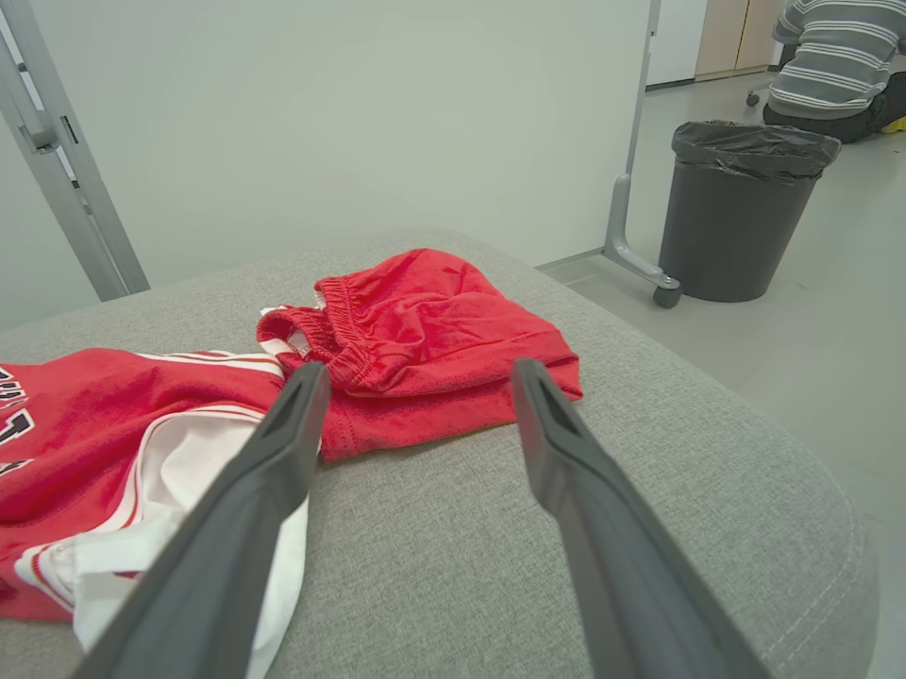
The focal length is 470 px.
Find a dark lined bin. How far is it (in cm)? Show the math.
Pixel: (738, 226)
Edge pixels: (739, 302), (758, 125)
Apparent size = sqrt((758 - 739)^2 + (302 - 125)^2) = 178 px
Physical size: about 36.9 cm
Distance from the camera = focal length * physical size / apparent size = 470 * 36.9 / 178 = 97.4 cm
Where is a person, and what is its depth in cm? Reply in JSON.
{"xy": [847, 57], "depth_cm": 186.1}
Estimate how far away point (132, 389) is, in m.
0.245
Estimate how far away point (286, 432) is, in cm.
8.6
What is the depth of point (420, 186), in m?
0.840
